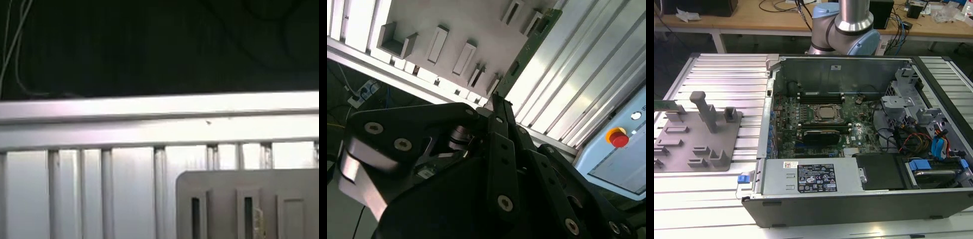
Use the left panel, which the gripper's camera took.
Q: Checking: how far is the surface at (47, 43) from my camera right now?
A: 51 inches from the camera.
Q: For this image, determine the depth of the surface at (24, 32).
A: Close to 52 inches.
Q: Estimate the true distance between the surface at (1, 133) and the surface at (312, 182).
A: Approximately 9 inches.
